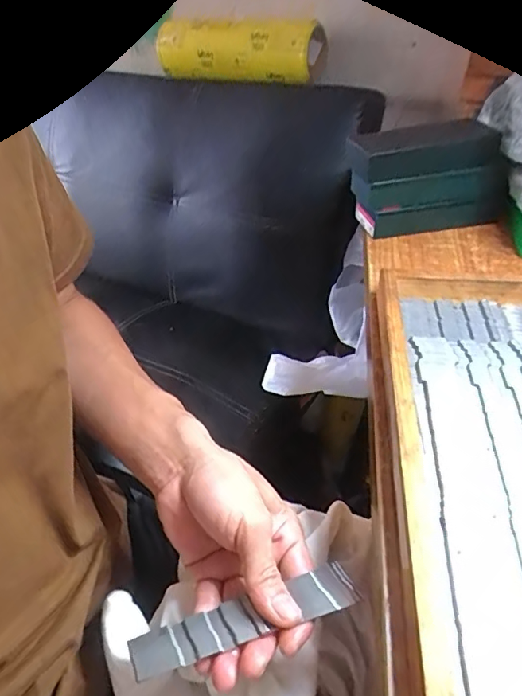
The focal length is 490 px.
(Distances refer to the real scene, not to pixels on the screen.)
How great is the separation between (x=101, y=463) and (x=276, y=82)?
0.719 meters

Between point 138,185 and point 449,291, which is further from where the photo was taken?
point 138,185

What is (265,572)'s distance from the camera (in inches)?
11.76

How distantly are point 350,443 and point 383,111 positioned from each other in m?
0.689

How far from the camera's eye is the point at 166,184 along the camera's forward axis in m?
1.018

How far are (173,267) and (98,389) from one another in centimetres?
69.1

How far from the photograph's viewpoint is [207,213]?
1.018 metres

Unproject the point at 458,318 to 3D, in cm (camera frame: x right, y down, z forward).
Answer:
(17.1, -2.6, 41.9)

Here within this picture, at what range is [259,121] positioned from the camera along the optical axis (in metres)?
0.903

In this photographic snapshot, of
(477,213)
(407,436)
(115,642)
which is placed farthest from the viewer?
(477,213)

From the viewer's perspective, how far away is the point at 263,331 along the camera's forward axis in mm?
1024

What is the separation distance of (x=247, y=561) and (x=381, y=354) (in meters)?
0.184

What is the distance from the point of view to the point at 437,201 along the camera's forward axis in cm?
54.9

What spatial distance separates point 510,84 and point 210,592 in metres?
0.555

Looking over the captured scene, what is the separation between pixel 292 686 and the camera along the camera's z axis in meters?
0.332

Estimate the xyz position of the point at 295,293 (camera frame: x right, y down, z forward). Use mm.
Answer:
(71, -112, 994)

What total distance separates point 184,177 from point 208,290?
238mm

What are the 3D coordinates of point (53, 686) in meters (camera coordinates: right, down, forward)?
(-0.133, 0.216, 0.311)

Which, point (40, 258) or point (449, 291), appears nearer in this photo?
point (40, 258)

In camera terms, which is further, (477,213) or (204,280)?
(204,280)

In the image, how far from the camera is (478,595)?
242 mm

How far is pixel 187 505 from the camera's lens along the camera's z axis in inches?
12.92

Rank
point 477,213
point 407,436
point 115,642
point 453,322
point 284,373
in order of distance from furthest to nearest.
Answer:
point 284,373
point 477,213
point 453,322
point 115,642
point 407,436
